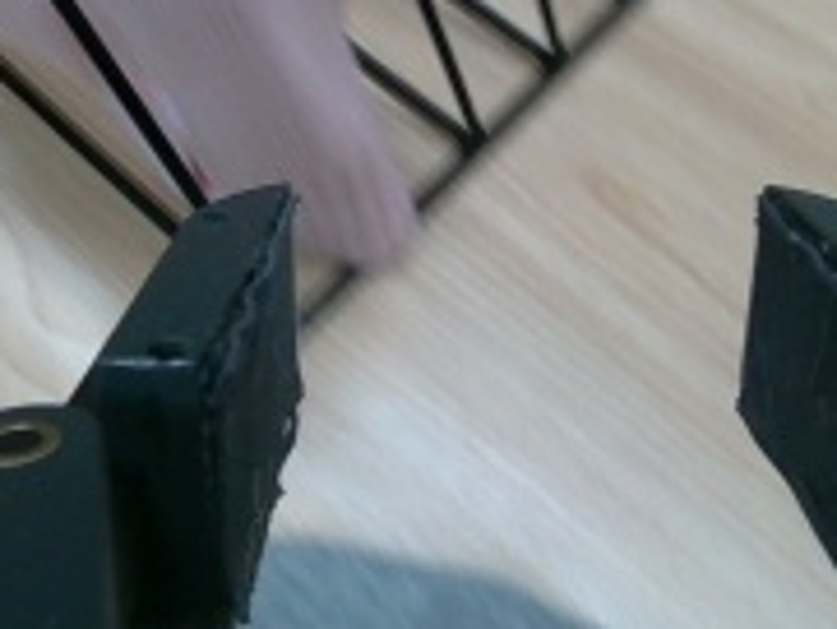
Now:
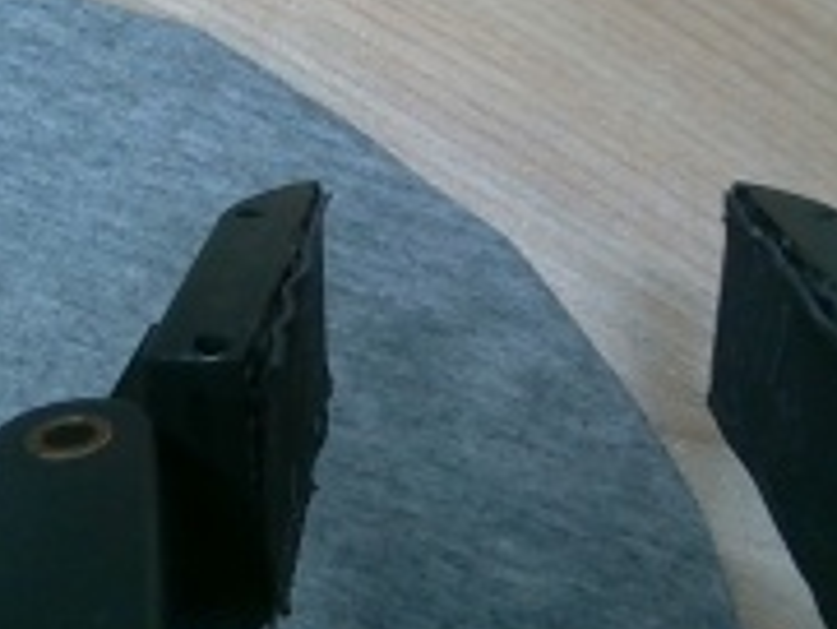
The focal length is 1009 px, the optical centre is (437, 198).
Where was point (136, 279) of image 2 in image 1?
out of view
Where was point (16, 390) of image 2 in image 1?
out of view
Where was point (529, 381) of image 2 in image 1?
out of view
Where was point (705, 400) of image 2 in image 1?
on the gripper
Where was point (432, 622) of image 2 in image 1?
out of view
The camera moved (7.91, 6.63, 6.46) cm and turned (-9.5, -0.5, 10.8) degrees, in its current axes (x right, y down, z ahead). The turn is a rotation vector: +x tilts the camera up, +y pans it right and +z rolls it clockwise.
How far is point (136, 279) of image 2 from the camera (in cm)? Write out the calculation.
Match in image 1: out of view, so can't triangulate
Estimated depth: about 12.3 cm
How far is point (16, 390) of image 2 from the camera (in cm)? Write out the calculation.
Match in image 1: out of view, so can't triangulate
Estimated depth: about 12.2 cm
